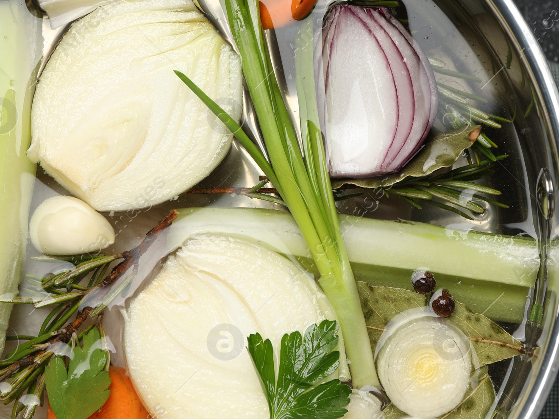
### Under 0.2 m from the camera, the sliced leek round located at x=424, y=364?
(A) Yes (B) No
(B) No

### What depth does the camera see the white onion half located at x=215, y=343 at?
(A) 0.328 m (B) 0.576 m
(A) 0.328 m

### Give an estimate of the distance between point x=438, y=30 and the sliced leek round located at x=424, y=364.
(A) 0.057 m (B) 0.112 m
(B) 0.112 m

